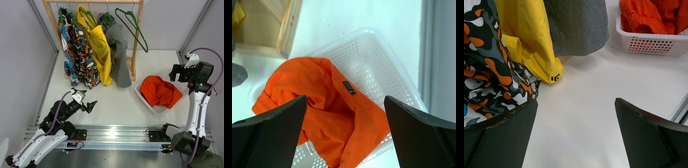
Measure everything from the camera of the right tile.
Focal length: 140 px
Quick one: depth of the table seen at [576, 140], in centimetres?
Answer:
34 centimetres.
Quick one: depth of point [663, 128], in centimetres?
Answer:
7 centimetres.
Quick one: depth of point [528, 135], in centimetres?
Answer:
12 centimetres.
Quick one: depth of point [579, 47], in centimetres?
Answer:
36 centimetres.
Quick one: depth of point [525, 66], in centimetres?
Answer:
40 centimetres.
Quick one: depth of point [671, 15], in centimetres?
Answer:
41 centimetres.
